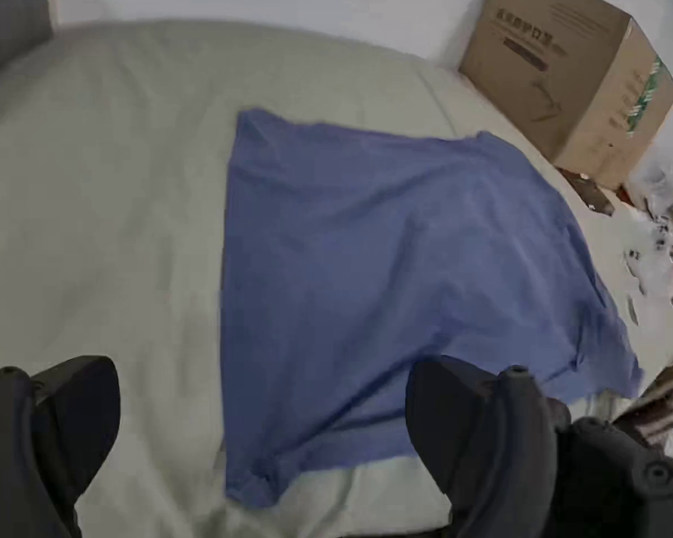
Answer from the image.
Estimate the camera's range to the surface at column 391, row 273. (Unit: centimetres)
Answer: 34.1 cm
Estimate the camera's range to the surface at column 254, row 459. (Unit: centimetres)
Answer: 20.9 cm
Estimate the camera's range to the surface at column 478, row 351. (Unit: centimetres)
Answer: 31.7 cm
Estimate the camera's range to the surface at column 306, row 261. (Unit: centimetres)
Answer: 31.7 cm
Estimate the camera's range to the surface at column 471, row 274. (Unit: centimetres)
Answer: 37.4 cm
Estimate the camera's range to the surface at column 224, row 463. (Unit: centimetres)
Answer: 20.0 cm
